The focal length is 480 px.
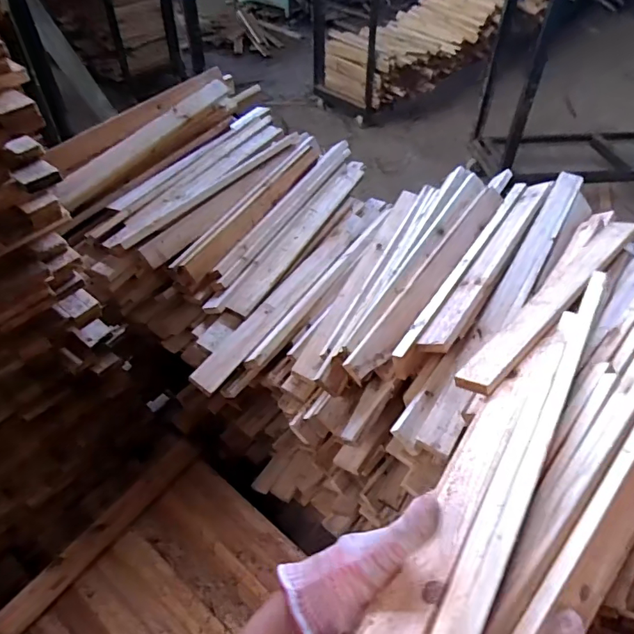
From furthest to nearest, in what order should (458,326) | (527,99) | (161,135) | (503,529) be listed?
(527,99)
(161,135)
(458,326)
(503,529)

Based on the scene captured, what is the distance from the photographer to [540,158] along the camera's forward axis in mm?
2580

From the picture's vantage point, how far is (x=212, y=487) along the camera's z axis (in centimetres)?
90.5

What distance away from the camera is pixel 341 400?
70.0 centimetres

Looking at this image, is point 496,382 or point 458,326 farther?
point 458,326

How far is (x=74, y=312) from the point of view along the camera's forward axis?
0.710 m

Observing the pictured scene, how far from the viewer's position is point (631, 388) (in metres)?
0.469

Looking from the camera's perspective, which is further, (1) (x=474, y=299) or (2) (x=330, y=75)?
(2) (x=330, y=75)

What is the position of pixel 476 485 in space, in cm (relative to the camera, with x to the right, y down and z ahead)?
(14.3, 15.1, 43.3)

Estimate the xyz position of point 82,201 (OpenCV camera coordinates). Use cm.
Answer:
(-42.4, -20.8, 87.5)

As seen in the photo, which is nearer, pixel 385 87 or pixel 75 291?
pixel 75 291

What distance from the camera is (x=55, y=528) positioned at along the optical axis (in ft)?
2.755

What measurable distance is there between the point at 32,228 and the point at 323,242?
50.2 cm

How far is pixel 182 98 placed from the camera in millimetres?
1046

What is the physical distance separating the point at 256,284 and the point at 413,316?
11.39 inches

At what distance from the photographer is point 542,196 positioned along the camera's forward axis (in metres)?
0.872

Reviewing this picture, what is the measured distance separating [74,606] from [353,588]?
63.0 centimetres

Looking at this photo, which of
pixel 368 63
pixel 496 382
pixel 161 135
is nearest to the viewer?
pixel 496 382

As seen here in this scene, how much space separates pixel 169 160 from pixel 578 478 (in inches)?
36.62

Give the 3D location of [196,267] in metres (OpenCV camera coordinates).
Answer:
(-0.208, -0.086, 0.839)

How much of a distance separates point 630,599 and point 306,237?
0.715 m

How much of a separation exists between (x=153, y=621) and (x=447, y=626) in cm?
63.1

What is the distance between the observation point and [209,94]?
1081 mm
